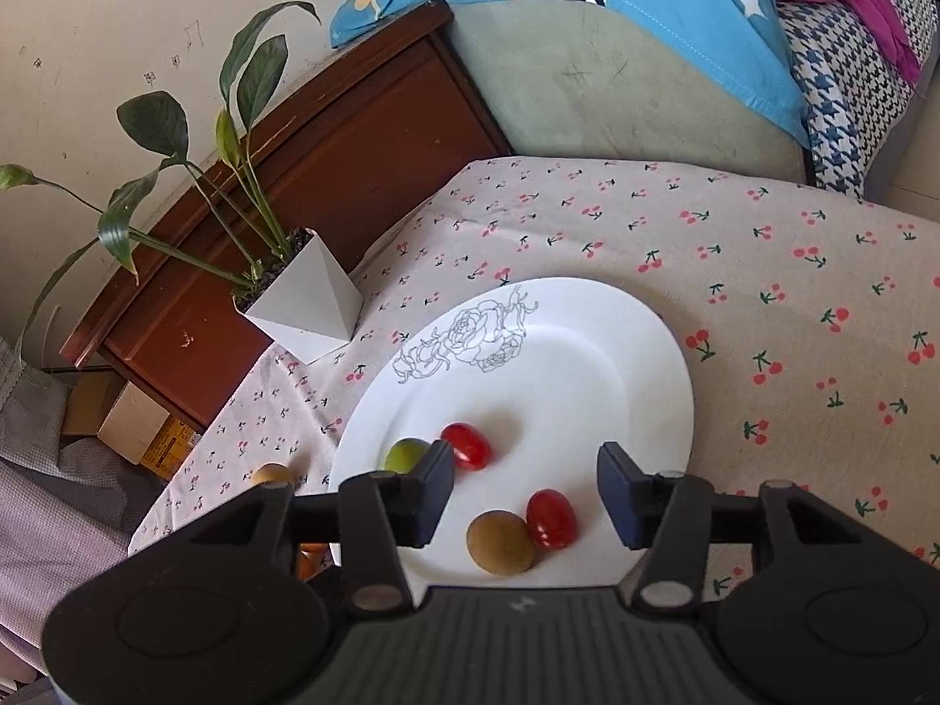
Q1. Does the width of the red cherry tomato seen at (x=552, y=517) fall short of 3 cm? Answer yes or no.
A1. Yes.

Q2. Which way, up or down in the image, would the brown round fruit seen at (x=500, y=544) have to slide to end up at the white plate seen at (x=559, y=368)?
A2. up

Q3. Considering only the image's vertical axis, to reach the white plate seen at (x=559, y=368), which way does the red cherry tomato seen at (x=552, y=517) need to move?
A3. up

